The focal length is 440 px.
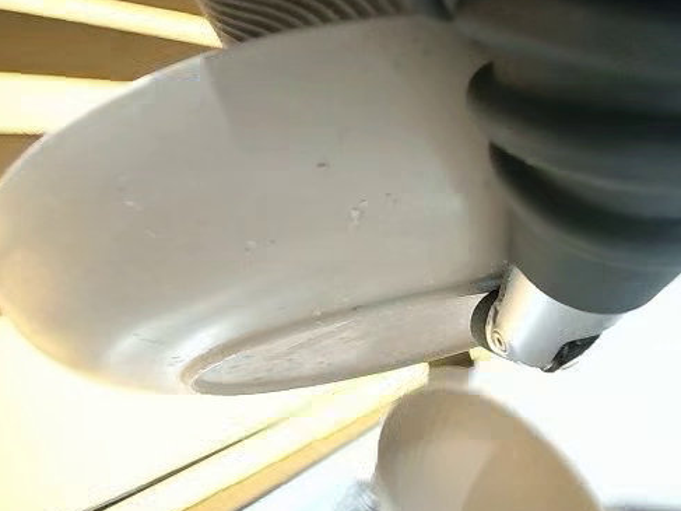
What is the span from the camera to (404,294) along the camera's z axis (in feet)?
0.314

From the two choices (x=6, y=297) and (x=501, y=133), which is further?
(x=6, y=297)

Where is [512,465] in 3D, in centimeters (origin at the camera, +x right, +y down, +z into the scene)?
(9.4, 11.5, 23.0)

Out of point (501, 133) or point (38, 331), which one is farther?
point (38, 331)

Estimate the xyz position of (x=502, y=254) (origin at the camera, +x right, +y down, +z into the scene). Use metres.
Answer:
(0.036, 0.000, 0.094)

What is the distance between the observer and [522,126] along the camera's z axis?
60mm

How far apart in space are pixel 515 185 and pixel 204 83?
0.181ft

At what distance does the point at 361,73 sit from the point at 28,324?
3.91 inches

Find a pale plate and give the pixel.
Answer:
(253, 224)

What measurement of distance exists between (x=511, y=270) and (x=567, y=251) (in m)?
0.023

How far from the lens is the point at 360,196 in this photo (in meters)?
0.080

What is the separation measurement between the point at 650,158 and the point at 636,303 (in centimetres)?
5.1

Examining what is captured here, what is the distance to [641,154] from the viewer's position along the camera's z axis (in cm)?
5.2

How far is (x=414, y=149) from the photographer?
75 mm

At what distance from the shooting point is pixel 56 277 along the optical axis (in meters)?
0.104

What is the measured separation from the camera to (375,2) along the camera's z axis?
0.079 metres

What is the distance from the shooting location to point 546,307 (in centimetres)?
10.8
